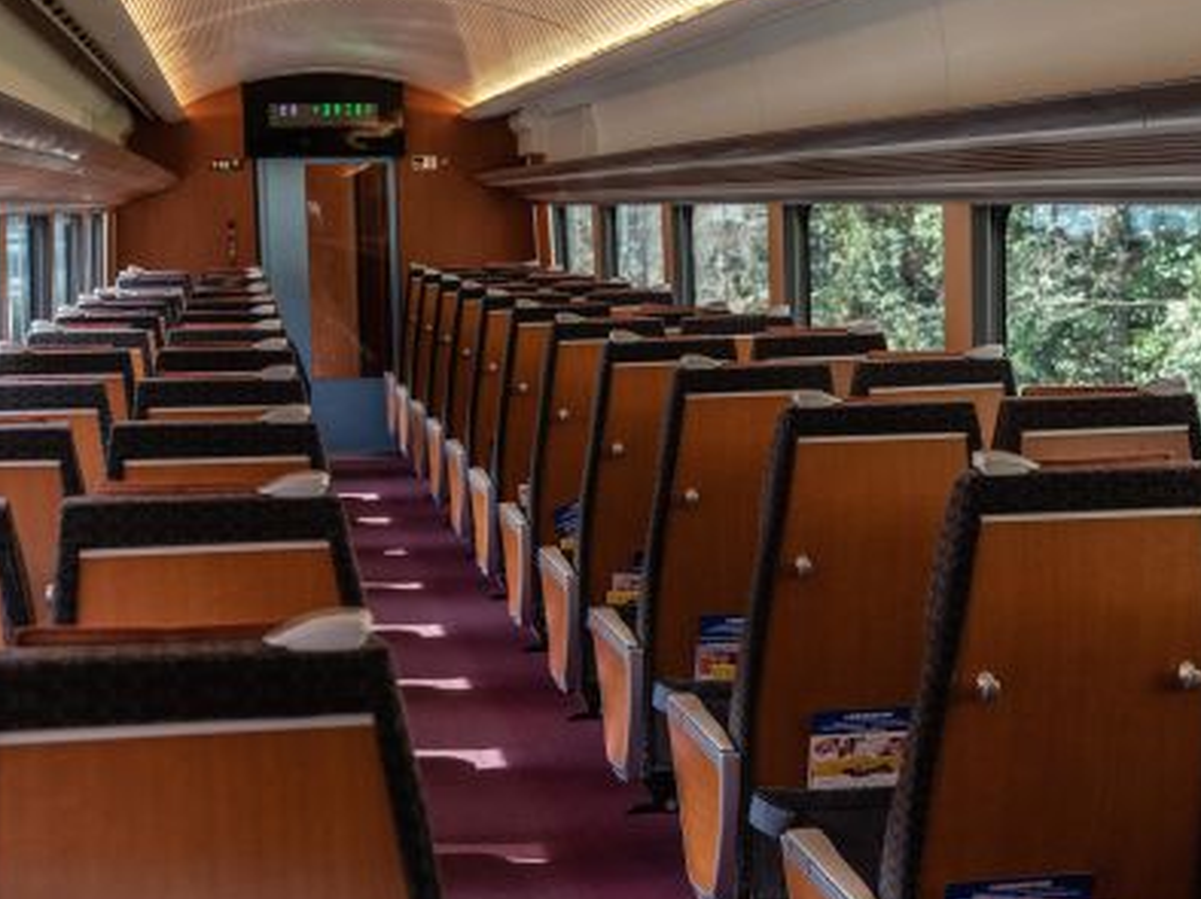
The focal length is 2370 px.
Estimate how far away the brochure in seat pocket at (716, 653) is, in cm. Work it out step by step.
Edge pixels: (724, 615), (711, 683)
Physical size ≈ 18.5 cm
Size in pixels = √((724 - 711)² + (683 - 615)²) = 69 px
Distance = focal length · physical size / size in pixels = 2370 · 18.5 / 69 = 635.4 cm
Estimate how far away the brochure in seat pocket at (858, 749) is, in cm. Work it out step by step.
Edge pixels: (806, 748), (905, 748)
Physical size ≈ 21.3 cm
Size in pixels = 905 - 806 = 99 px
Distance = focal length · physical size / size in pixels = 2370 · 21.3 / 99 = 509.9 cm
